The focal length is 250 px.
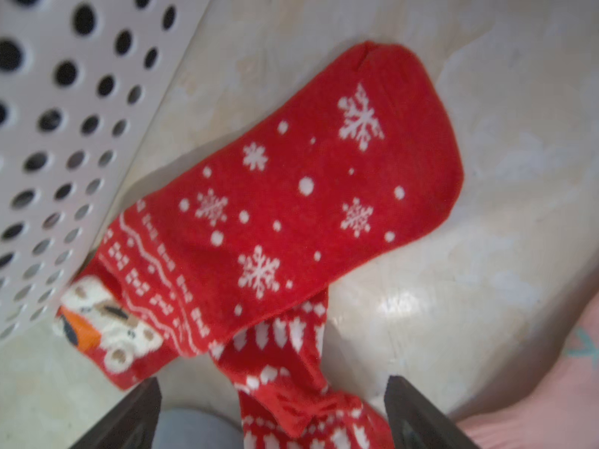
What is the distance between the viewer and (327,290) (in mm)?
131

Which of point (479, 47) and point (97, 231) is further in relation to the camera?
point (97, 231)

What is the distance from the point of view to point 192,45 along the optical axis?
11.5cm

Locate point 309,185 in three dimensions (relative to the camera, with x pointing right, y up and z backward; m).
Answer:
(0.004, 0.016, -0.118)

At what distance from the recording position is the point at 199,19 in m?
0.110

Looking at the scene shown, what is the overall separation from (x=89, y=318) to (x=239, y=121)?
147mm

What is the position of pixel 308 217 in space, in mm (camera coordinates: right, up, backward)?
(4, 3, -120)

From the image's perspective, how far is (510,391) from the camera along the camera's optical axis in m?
0.146

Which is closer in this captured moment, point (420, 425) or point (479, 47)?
point (420, 425)

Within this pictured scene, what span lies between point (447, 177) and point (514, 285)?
6.2 centimetres

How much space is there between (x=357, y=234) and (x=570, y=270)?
0.098m

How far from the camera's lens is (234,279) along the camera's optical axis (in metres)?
0.123

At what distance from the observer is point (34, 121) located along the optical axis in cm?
7.1

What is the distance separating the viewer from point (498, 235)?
0.126 meters

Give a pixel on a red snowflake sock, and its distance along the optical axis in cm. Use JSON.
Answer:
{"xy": [290, 202], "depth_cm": 11.9}

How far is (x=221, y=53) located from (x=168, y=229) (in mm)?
80

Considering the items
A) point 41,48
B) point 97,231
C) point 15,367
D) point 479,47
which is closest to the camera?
point 41,48

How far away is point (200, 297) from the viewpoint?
4.65 inches
